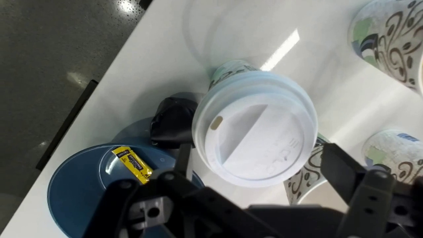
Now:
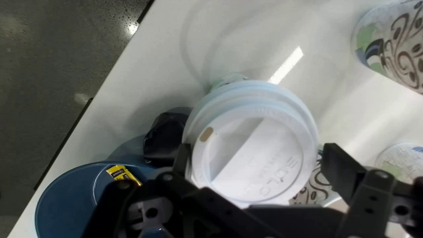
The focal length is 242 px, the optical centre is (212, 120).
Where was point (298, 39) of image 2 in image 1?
[298, 28]
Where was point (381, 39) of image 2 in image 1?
[376, 34]
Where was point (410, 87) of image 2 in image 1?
[399, 80]
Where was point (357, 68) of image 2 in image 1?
[352, 59]
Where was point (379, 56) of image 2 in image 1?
[373, 50]
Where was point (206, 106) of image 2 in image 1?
[216, 95]
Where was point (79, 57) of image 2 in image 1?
[71, 35]
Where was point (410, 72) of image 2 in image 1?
[400, 68]
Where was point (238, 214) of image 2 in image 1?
on the gripper
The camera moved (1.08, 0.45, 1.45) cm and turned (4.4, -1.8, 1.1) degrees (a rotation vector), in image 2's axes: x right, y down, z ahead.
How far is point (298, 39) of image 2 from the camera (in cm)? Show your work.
In image 1: (298, 28)
Lens distortion: small
Without the rotation = (298, 28) rotated by (-4.4, 1.8, -1.1) degrees = (303, 46)
Disparity in y = 46 - 39 = 7 px, too small to triangulate
Estimated depth ≈ 24.0 cm
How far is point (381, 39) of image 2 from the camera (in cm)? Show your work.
In image 1: (376, 34)
Lens distortion: small
Without the rotation = (376, 34) rotated by (-4.4, 1.8, -1.1) degrees = (382, 50)
Disparity in y = 50 - 39 = 11 px
Pixels from centre = 50 - 120 = -70 px
Depth = (focal length · move down - pixels from centre · move ahead) / disparity = (242 · 0.45 - (-70) · 1.45) / 11 = (108.9 - (-101.5)) / 11 = 210.4 / 11 = 19.1 cm
